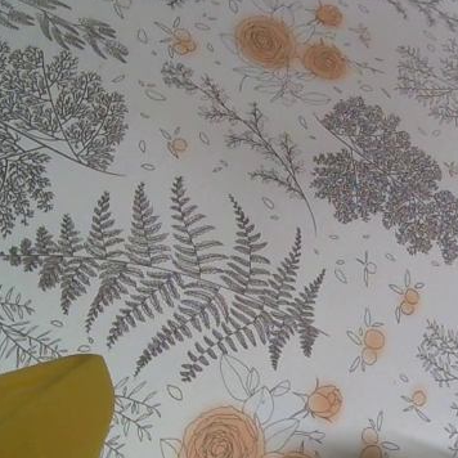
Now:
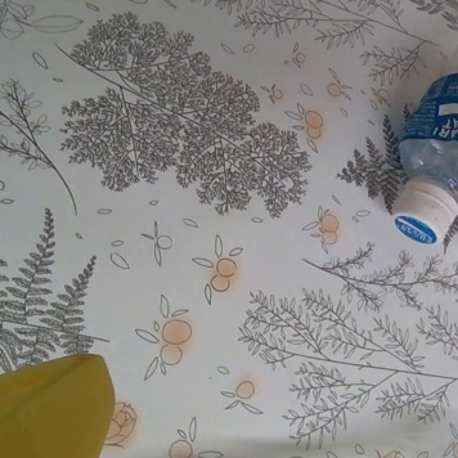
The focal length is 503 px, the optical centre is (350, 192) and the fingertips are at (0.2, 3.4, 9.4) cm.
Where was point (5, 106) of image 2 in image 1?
[280, 150]
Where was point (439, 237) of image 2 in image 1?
out of view
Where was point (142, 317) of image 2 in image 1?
[352, 322]
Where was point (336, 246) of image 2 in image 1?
out of view
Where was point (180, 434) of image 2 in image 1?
[370, 422]
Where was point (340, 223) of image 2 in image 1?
out of view
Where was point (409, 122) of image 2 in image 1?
out of view
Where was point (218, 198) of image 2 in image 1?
[409, 242]
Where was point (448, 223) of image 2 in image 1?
out of view
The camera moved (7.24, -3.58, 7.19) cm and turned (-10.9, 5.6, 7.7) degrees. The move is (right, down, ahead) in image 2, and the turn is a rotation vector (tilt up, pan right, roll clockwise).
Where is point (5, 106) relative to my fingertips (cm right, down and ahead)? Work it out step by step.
Match in image 1: (280, 150)
Lens distortion: small
Corrected for the turn = (280, 150) rotated by (10.9, -5.6, -7.7) degrees = (214, 63)
Shift in x = 214 - 5 = 209 px
Pixels from centre = 214 - 350 = -136 px
Depth = (focal length * move right - pixels from centre * move ahead) / shift = (503 * 7.24 - (-136) * 7.19) / 209 = (3641.72 - (-977.84)) / 209 = 4619.56 / 209 = 22.1 cm
Right of the camera: about -15.4 cm
Down from the camera: about -3.8 cm
From the fingertips = (right, down, depth) - fingertips = (-15.4, -3.8, 22.1) - (0.2, 3.4, 9.4) = (-15.6, -7.2, 12.7) cm
Is that point where the fingertips would close? no
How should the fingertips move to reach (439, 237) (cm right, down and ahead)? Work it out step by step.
Match in image 1: out of view, so can't triangulate
Depth by eye: about 25.9 cm
Right of the camera = (x - centre x) * depth / focal length = (439 - 350) * 25.9 / 503 = 4.6 cm
Down from the camera = (y - centre y) * depth / focal length = (237 - 192) * 25.9 / 503 = 2.3 cm
From the fingertips = (right, down, depth) - fingertips = (4.6, 2.3, 25.9) - (0.2, 3.4, 9.4) = (4.4, -1.1, 16.5) cm
Is that point where the fingertips would close? no
